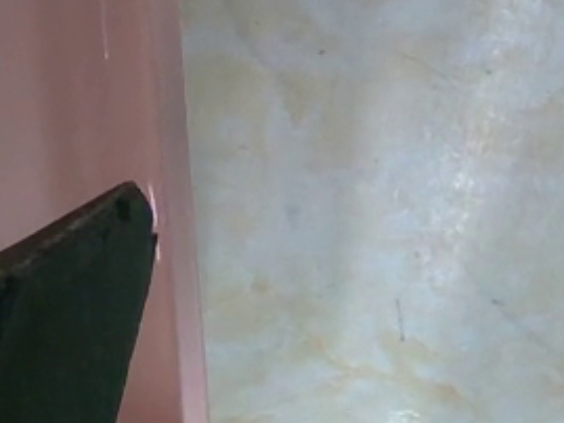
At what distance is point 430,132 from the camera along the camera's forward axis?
300 millimetres

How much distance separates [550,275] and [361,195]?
0.293 ft

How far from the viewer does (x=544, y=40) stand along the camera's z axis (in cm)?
28.9

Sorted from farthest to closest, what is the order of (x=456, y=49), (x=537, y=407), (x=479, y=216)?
(x=537, y=407), (x=479, y=216), (x=456, y=49)

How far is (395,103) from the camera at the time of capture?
293 millimetres

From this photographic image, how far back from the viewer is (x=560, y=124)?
0.304 m

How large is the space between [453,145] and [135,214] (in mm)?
182

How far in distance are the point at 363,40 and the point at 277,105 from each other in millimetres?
38

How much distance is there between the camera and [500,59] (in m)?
0.290

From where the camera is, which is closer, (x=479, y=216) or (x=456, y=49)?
(x=456, y=49)

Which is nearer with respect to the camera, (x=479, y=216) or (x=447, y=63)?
(x=447, y=63)

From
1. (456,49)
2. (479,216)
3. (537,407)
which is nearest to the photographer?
(456,49)

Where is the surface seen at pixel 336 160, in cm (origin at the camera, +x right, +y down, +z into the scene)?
(2.0, -1.9, 30.0)

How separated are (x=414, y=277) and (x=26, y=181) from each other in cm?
14.6

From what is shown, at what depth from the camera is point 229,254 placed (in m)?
0.311

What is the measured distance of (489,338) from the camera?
340 mm

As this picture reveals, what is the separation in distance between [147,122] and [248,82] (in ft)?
0.121

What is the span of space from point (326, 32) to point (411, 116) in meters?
0.045

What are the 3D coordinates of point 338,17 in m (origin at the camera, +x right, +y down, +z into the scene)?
(0.020, -0.067, 0.278)

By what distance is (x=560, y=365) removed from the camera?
350 millimetres

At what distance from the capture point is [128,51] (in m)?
0.267

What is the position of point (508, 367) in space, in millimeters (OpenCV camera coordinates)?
(96, 66, 347)
